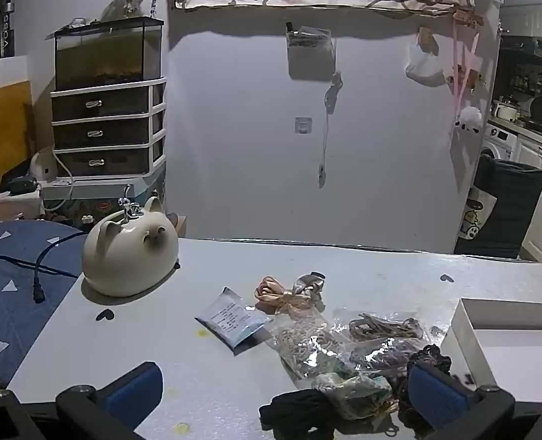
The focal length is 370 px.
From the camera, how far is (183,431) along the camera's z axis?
0.349 meters

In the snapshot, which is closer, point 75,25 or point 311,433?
point 311,433

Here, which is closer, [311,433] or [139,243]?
[311,433]

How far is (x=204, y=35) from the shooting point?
112.8 cm

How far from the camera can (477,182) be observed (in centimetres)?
138.7

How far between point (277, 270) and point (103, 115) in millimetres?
748

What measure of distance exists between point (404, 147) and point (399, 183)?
137 mm

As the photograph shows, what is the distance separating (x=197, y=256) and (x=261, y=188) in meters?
0.698

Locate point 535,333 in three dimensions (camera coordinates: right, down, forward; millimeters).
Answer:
(461, 179, 509)

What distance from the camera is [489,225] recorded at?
4.669 feet

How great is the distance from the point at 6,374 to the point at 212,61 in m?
1.076

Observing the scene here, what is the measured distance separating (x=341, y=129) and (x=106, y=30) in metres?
0.839

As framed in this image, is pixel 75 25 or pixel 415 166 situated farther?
pixel 415 166

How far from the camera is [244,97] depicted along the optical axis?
1226mm

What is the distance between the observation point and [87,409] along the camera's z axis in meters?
0.076

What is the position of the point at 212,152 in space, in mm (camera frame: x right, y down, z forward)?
(-207, -242, 1307)

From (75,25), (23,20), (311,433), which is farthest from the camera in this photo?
(23,20)

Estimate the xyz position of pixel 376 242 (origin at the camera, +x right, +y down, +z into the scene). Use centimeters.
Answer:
(41.0, 8.3, 142.3)

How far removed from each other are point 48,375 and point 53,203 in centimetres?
78.6

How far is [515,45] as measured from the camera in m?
2.402

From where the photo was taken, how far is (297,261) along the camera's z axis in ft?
2.263

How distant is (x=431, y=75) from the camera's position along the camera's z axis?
3.769ft

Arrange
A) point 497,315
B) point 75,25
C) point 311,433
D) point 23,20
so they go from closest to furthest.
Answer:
point 311,433, point 497,315, point 75,25, point 23,20
